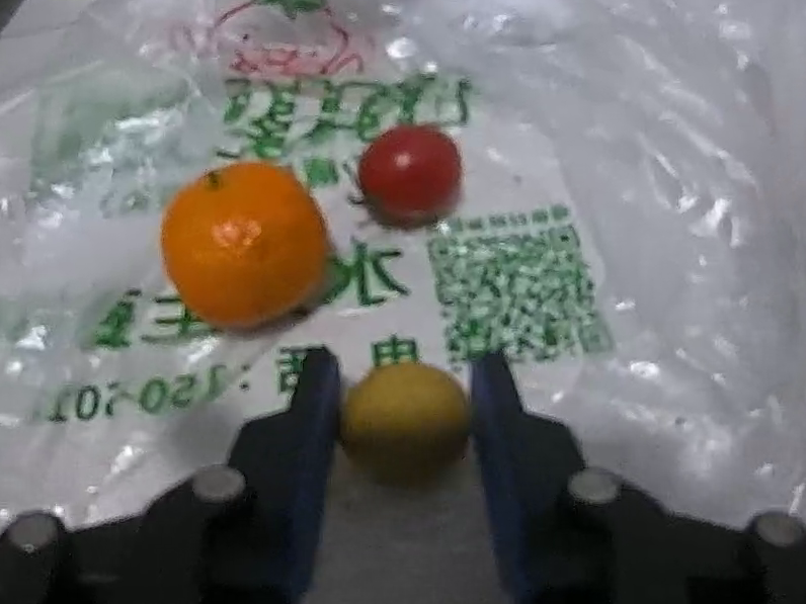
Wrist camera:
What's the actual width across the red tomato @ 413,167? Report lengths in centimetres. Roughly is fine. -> 3 cm
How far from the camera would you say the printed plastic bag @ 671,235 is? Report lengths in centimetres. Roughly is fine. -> 16 cm
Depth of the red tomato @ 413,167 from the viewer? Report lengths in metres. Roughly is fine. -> 0.16 m
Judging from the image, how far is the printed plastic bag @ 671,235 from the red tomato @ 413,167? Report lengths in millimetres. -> 72 mm
